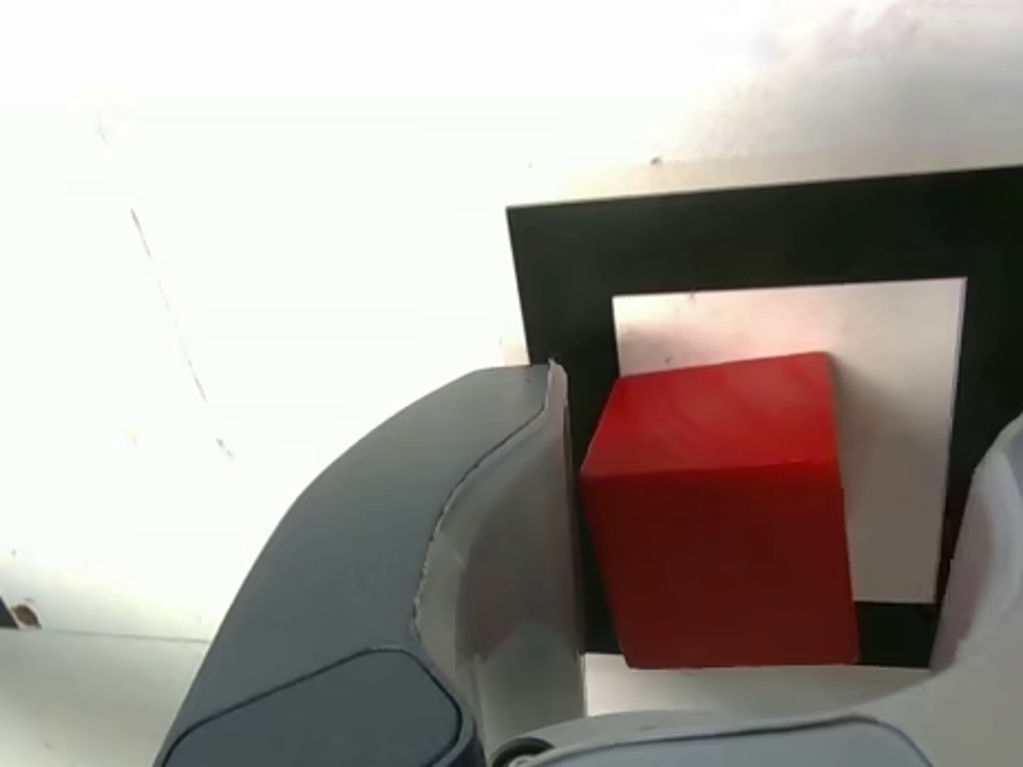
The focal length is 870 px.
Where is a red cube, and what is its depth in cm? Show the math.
Pixel: (710, 474)
Edges: (594, 531), (842, 506)
Size in pixels = √((842 - 594)² + (531 - 506)²) = 249 px
Physical size ≈ 3.7 cm
Distance = focal length · physical size / size in pixels = 870 · 3.7 / 249 = 12.9 cm
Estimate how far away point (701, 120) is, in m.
0.144
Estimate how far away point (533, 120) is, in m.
0.150
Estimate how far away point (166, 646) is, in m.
0.241
